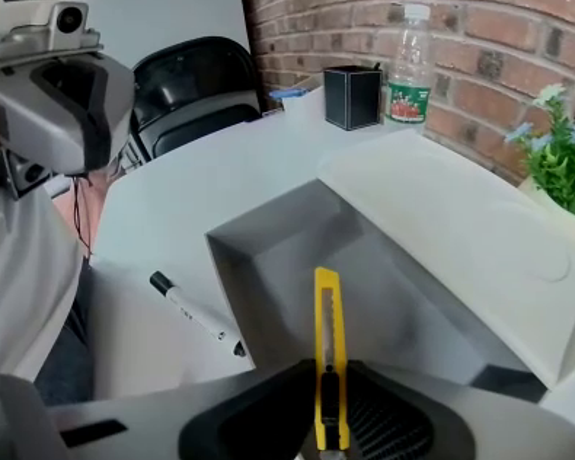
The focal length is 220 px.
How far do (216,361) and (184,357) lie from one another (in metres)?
0.035

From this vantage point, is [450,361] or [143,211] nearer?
[450,361]

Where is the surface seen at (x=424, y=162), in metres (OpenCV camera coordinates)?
(0.130, -0.071, 0.187)

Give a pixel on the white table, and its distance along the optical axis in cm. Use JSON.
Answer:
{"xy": [143, 216], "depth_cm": 36.5}

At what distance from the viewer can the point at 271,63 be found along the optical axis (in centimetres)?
72.5

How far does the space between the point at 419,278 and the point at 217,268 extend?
0.163 metres

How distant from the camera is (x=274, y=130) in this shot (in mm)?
492

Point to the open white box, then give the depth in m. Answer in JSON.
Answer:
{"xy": [275, 252], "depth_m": 0.229}

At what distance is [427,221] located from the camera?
0.459ft

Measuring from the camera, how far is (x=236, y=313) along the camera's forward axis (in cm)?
14.4

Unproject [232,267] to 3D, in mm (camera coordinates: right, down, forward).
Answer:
(-55, 36, 217)

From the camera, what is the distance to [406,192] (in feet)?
0.540

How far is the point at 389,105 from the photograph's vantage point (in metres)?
0.286

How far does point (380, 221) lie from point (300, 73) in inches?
26.02

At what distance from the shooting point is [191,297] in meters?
0.225

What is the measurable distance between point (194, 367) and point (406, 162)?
274 millimetres

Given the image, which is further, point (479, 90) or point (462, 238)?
point (479, 90)

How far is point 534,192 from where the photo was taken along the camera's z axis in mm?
134

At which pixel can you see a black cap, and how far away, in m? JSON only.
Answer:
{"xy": [162, 283], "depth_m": 0.227}

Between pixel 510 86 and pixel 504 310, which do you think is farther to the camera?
pixel 510 86
